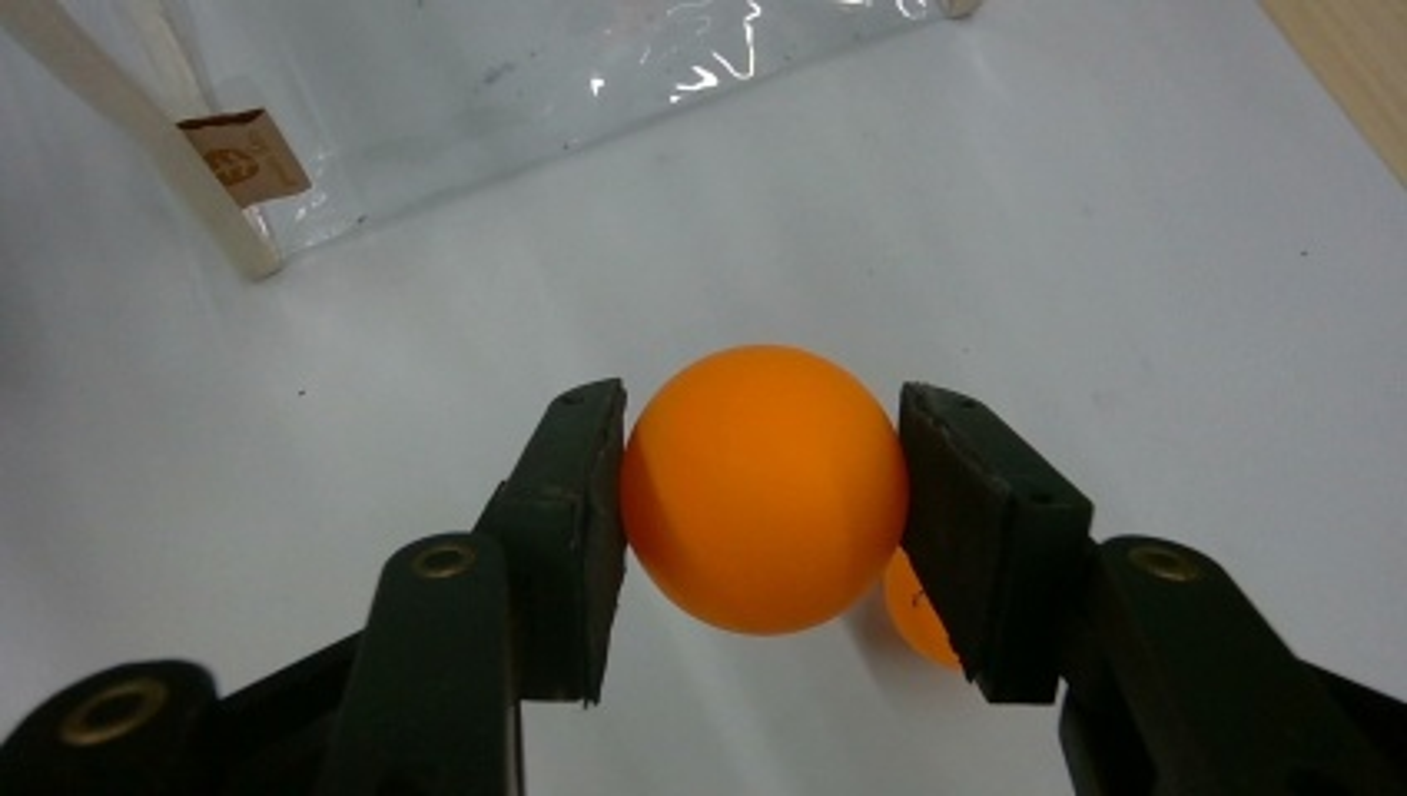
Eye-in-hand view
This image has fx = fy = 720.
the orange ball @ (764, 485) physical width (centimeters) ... 3.3
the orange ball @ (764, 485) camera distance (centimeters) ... 7.7
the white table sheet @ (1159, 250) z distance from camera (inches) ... 9.1
